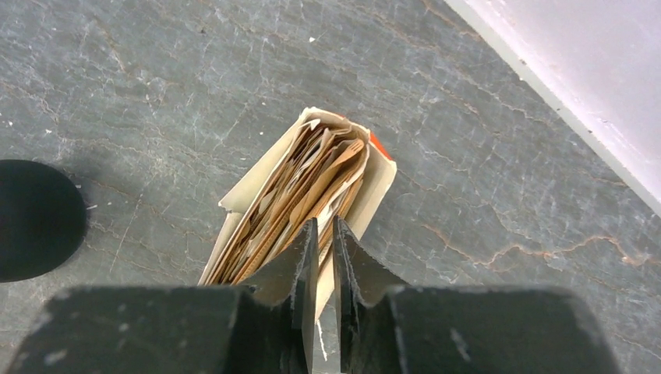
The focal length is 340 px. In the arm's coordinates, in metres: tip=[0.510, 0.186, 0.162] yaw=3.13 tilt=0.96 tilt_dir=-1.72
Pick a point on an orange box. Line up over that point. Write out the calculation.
Orange box: at (312, 188)
Going straight down, the gripper lands at: (317, 223)
Offset right in the picture ~ -0.002 m
Offset up in the picture ~ 0.018 m
Picture right, in the arm's axes = (cos(yaw), sin(yaw)) = (cos(3.13), sin(3.13)) = (-1.000, 0.012)
Picture up, in the arm's axes = (-sin(yaw), cos(yaw)) = (-0.012, -1.000)
Move = offset right * picture right + offset up * picture up = -0.002 * (-1.000, 0.012) + 0.018 * (-0.012, -1.000) = (0.002, -0.018) m
Target = tip + move = (0.510, 0.186) + (0.002, -0.018) = (0.512, 0.168) m
Length of the move = sqrt(0.002**2 + (-0.018)**2) = 0.018 m
Lined up to begin with (within 0.02 m)? 0.018 < 0.02, so yes
